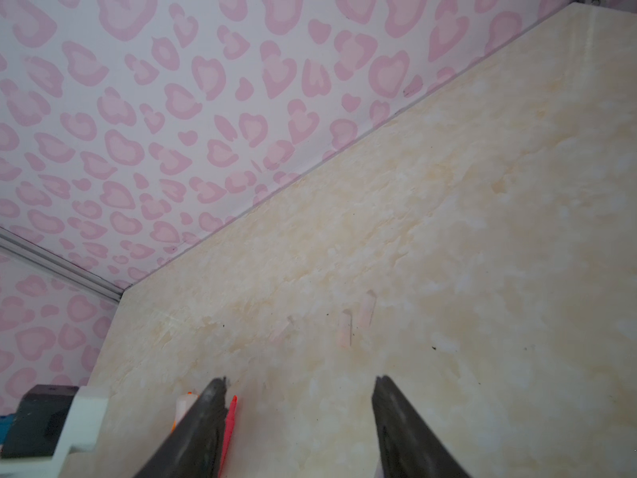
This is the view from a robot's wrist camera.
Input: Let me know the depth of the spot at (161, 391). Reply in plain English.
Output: About 43.6 centimetres.
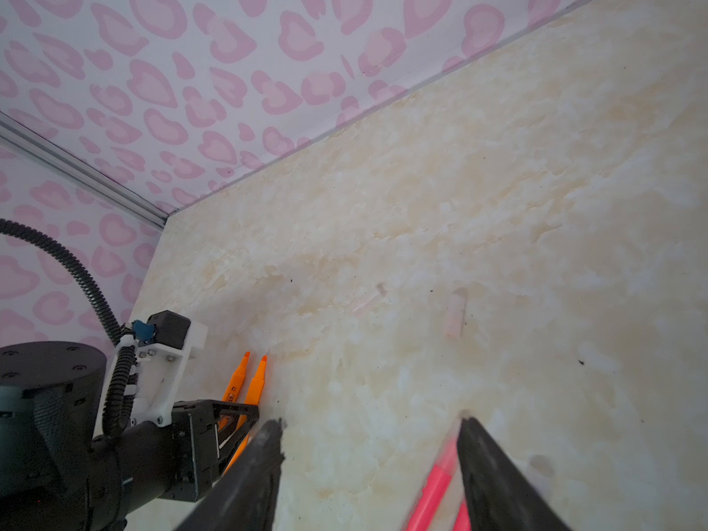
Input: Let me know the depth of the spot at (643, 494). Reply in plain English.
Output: About 17.0 centimetres.
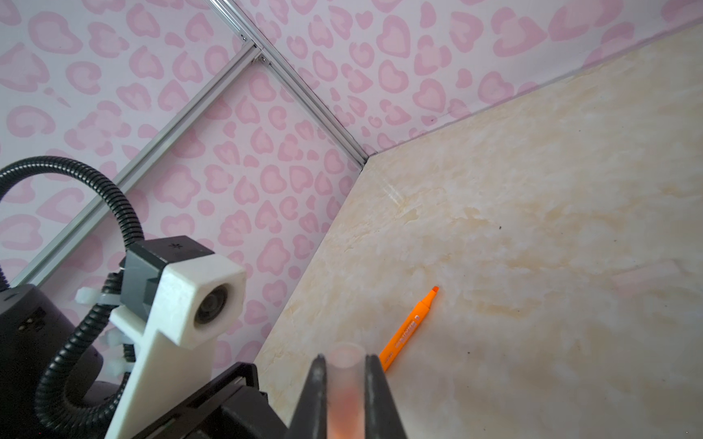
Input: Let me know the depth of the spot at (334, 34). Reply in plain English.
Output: About 58.1 centimetres.
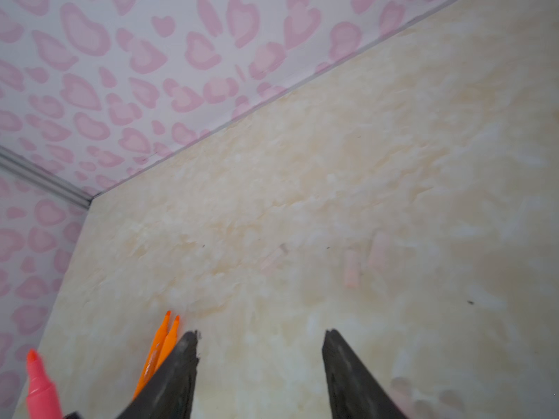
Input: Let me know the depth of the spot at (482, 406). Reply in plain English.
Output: About 18.8 centimetres.
